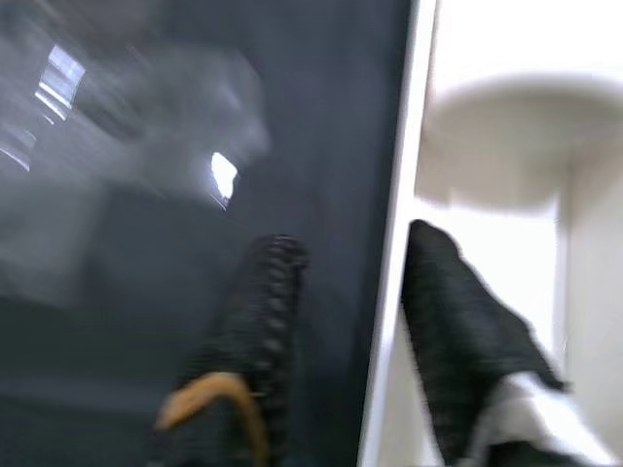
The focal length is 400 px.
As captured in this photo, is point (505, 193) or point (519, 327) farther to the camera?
point (505, 193)

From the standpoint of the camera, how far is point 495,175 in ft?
0.508

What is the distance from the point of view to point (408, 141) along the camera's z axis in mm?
94

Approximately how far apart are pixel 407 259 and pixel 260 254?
30 millimetres

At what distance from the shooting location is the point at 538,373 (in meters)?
0.057

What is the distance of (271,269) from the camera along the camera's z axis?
0.074 meters

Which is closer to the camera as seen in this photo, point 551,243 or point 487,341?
point 487,341

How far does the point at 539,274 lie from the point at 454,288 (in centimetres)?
11.2

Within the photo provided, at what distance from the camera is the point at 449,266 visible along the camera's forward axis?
0.074 meters

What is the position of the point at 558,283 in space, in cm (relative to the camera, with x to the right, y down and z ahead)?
(9.9, 2.2, 15.8)

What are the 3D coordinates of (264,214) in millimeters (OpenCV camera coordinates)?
(-22, -6, 174)

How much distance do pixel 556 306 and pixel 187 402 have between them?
0.501 feet

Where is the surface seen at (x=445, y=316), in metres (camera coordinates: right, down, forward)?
(0.022, 0.015, 0.066)

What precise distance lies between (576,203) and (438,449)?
0.132 metres

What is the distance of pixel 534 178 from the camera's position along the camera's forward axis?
156 millimetres

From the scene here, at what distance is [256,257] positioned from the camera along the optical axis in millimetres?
80

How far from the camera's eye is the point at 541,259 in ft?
0.523

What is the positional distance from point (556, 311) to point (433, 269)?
11.3 cm

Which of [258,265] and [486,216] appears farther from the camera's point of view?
[486,216]

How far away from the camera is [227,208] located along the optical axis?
0.572ft
